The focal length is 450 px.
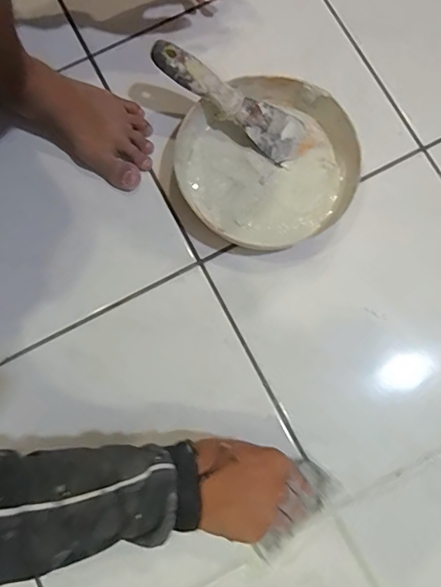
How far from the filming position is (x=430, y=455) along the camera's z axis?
1.549 ft

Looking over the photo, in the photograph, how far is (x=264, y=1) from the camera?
571 millimetres

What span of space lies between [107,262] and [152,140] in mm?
157

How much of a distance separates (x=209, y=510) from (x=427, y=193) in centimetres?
42.1

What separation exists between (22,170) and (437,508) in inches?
23.64

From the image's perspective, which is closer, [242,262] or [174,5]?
[242,262]

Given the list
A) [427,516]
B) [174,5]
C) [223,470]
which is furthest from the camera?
[174,5]

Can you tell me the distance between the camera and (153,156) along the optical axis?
53.8 centimetres

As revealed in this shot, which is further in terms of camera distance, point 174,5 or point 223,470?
point 174,5

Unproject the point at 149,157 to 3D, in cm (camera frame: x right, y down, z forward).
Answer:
(-8.4, -16.2, 53.1)

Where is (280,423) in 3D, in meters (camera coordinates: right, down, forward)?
(0.065, 0.140, 0.484)

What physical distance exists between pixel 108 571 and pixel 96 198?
406 millimetres

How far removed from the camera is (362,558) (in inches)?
18.01

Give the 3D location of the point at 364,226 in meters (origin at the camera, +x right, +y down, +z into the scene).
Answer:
(0.167, -0.078, 0.520)

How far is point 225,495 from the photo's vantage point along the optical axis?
1.213 feet

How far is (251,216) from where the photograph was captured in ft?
1.690

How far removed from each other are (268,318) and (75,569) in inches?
12.75

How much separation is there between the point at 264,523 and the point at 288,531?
0.318 feet

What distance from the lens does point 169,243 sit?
521 mm

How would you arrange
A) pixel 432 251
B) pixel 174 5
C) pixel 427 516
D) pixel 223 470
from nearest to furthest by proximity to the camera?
1. pixel 223 470
2. pixel 427 516
3. pixel 432 251
4. pixel 174 5

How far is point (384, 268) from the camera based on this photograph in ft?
1.668

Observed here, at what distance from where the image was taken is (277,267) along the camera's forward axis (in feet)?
1.673

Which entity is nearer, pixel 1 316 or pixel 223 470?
pixel 223 470
